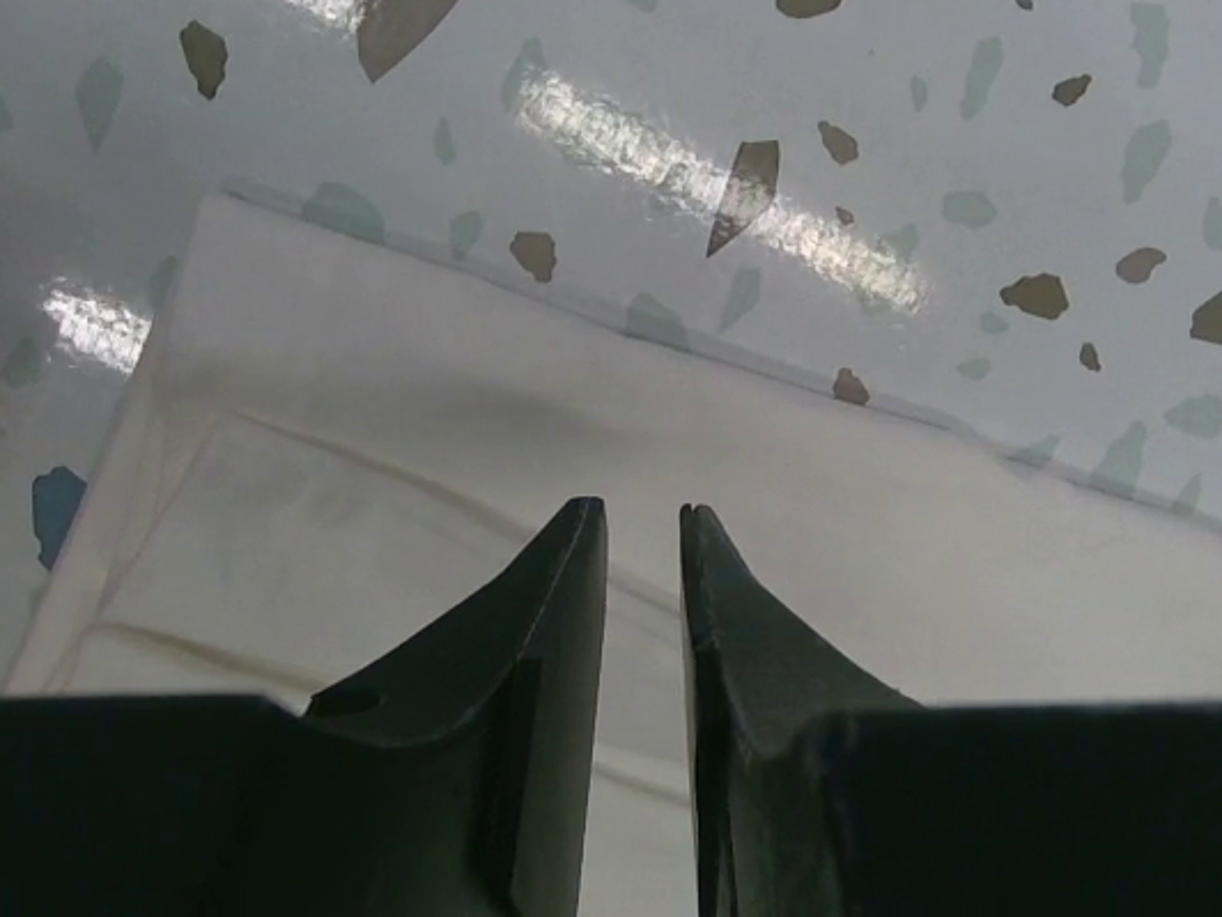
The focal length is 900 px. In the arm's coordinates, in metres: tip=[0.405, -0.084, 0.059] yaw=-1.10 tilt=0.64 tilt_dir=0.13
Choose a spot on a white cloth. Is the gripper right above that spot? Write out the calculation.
White cloth: at (975, 578)
Going straight down, the gripper lands at: (595, 432)
Error right in the image ≈ 0.098 m
Error up in the image ≈ -0.046 m
Image right, in the arm's axes = (cos(yaw), sin(yaw)) = (cos(-1.10), sin(-1.10)) = (0.454, -0.891)
Image up, in the arm's axes = (-sin(yaw), cos(yaw)) = (0.891, 0.454)
Move = error right × image right + error up × image up = 0.098 × (0.454, -0.891) + (-0.046) × (0.891, 0.454) = (0.004, -0.108) m
Goal = tip + move = (0.405, -0.084) + (0.004, -0.108) = (0.409, -0.192) m
Distance to move = √(0.004² + (-0.108)²) = 0.108 m
Lined up (within 0.02 m)? 0.108 ≥ 0.02, so no
